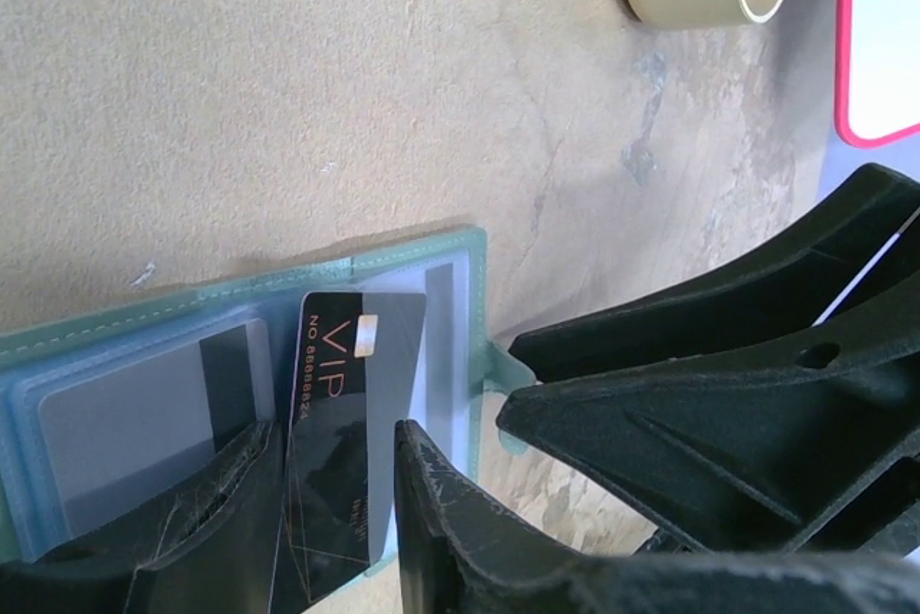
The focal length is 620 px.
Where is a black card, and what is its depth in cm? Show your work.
Pixel: (358, 328)
Endpoints: (334, 590), (364, 294)
Size in the image = sqrt((364 - 334)^2 + (590 - 294)^2) = 298 px
Actual size: about 8.4 cm
Depth = focal length * actual size / size in the image = 620 * 8.4 / 298 = 17.5 cm
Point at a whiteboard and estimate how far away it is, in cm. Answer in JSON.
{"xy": [904, 26], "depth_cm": 33.4}
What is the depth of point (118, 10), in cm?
11.6
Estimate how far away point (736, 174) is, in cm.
37.1
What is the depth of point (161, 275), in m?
0.133
